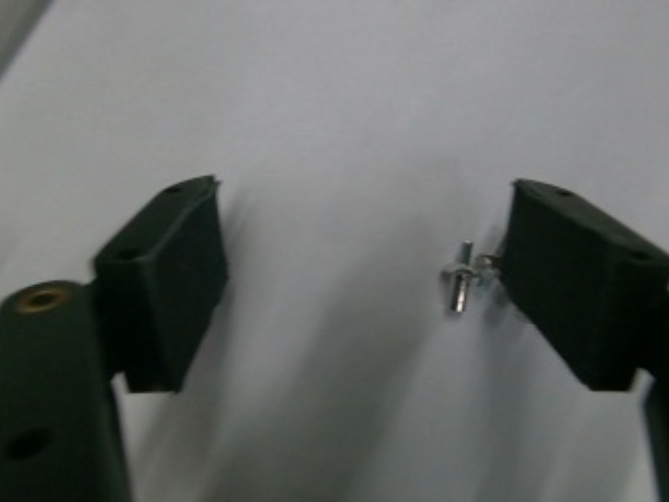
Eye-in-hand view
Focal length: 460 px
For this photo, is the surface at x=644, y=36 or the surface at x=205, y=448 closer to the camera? The surface at x=205, y=448
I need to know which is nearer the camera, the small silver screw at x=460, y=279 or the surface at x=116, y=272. The surface at x=116, y=272
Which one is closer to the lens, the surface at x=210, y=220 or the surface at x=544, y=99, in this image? The surface at x=210, y=220
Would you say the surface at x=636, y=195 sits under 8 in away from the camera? Yes
